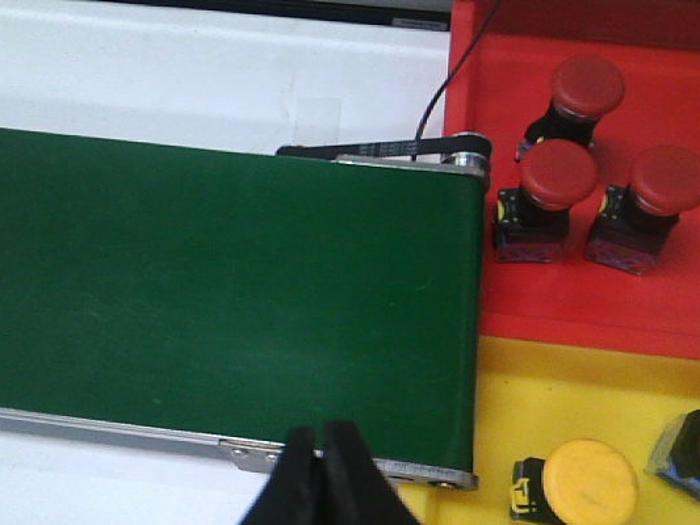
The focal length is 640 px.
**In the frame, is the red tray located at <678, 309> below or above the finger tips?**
above

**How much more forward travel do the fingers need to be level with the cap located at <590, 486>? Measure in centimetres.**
12.4

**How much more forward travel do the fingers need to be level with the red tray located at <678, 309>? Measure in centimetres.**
25.0

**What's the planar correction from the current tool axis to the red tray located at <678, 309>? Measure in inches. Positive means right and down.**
7.9, 2.5

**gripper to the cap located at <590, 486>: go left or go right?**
right

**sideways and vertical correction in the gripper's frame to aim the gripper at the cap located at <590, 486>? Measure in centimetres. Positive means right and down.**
10.7, 9.3

